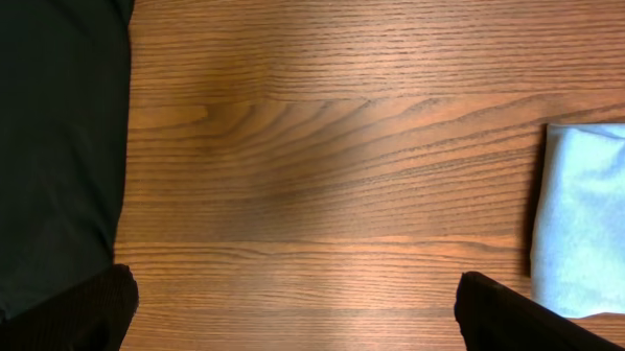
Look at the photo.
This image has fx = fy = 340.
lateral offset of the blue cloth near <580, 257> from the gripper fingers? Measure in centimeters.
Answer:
23.2cm to the right
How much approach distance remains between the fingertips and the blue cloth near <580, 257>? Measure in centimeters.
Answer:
~14.3cm
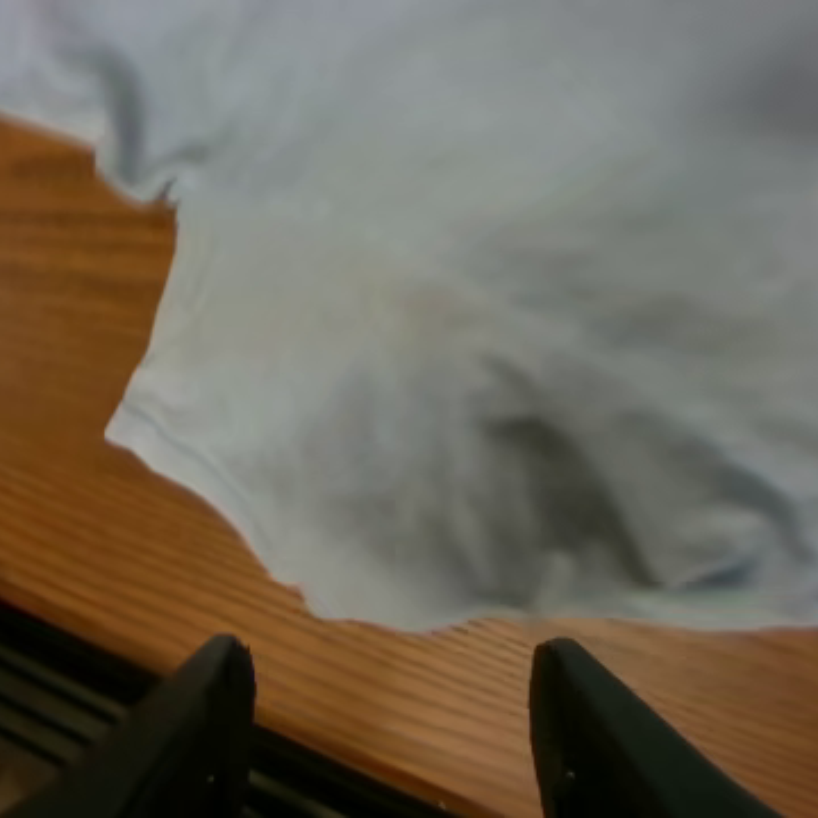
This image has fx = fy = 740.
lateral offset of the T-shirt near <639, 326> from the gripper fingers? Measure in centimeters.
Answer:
6.3cm to the right
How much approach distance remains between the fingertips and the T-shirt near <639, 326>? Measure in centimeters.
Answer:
~10.8cm
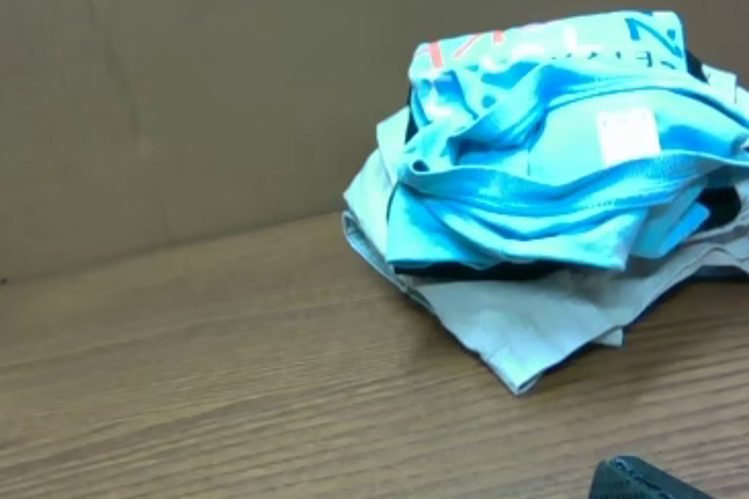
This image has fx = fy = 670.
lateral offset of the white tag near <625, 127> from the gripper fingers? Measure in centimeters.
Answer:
17.1cm to the right
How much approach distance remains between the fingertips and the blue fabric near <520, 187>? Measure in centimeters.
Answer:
~25.1cm
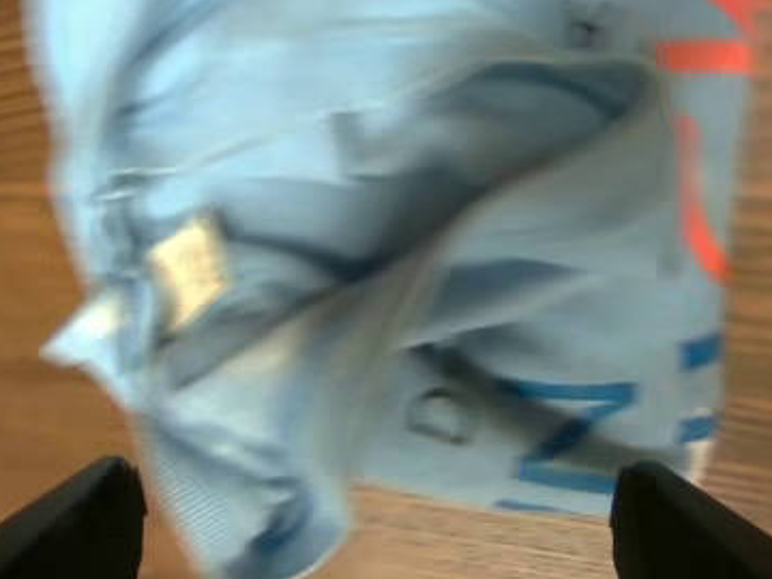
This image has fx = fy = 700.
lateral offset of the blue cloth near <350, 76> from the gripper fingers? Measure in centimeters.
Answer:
0.7cm to the left
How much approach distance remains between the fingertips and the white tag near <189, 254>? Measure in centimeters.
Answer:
~11.1cm
